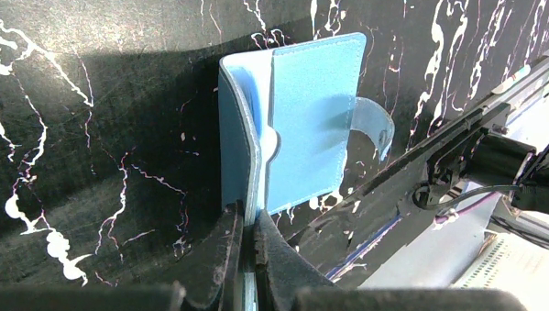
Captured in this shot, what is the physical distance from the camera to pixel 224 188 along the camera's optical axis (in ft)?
0.68

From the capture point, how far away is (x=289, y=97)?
7.92 inches

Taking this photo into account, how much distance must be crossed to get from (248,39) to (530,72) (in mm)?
526

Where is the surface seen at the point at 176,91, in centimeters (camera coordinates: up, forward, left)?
(2.8, 17.3, 4.3)

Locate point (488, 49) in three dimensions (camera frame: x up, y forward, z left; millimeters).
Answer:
(110, 424, -223)

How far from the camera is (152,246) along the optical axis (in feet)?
0.64

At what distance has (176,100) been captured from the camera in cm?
17.4

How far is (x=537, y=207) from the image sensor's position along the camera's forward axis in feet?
1.40

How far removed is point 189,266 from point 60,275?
11.1 cm

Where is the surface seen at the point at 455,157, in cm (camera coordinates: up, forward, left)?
(-0.2, 45.1, -20.0)

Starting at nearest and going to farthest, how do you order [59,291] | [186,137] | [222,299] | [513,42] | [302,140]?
[59,291], [222,299], [186,137], [302,140], [513,42]

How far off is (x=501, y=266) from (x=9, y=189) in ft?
2.98

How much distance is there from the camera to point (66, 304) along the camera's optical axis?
1.24 inches

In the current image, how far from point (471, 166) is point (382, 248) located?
152 millimetres

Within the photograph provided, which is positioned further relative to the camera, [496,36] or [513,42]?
[513,42]

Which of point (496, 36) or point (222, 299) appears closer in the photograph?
point (222, 299)

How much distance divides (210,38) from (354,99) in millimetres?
93

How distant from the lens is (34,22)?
124mm

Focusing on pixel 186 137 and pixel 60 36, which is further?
pixel 186 137

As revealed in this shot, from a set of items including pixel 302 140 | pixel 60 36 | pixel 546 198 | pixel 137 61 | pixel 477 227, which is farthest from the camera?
pixel 477 227

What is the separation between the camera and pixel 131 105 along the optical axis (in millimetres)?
159

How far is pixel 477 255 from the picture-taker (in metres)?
0.82
